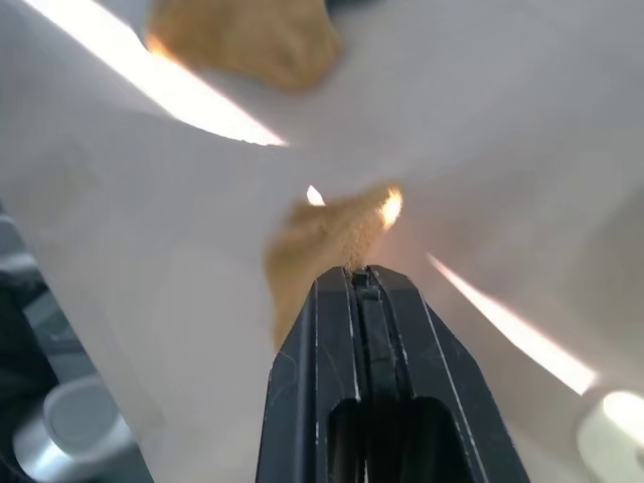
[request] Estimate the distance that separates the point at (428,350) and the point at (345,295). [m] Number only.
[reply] 0.018
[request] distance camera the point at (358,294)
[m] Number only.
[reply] 0.076
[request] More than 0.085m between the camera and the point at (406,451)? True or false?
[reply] false
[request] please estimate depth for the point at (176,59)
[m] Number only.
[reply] 0.312
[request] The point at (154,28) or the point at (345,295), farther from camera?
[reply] point at (154,28)
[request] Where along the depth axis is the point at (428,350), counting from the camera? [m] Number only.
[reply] 0.063
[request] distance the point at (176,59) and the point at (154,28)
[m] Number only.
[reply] 0.027
